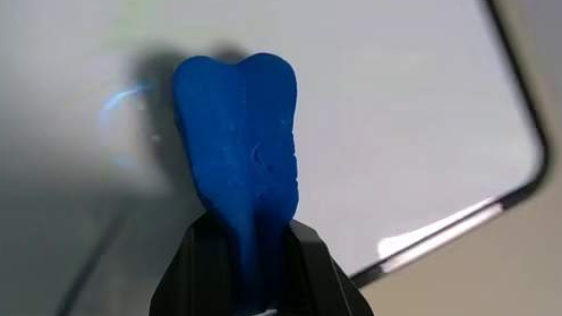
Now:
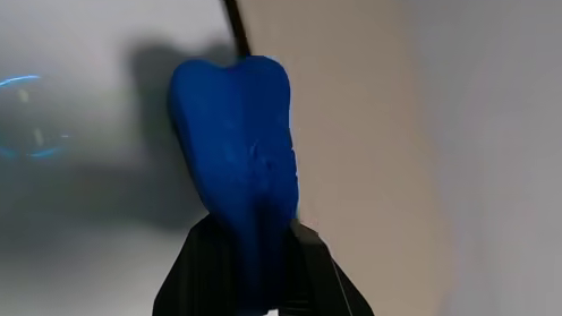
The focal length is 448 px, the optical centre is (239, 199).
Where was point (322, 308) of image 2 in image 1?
on the gripper
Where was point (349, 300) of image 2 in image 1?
on the gripper
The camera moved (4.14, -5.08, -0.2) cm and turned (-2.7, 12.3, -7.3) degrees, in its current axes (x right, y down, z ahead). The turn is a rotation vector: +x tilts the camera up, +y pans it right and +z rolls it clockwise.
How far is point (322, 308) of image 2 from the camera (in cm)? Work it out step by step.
Match in image 1: it moves with the camera, so can't triangulate
Depth ≈ 10.0 cm
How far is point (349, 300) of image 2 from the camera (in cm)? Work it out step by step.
Match in image 1: it moves with the camera, so can't triangulate
Depth ≈ 10.3 cm
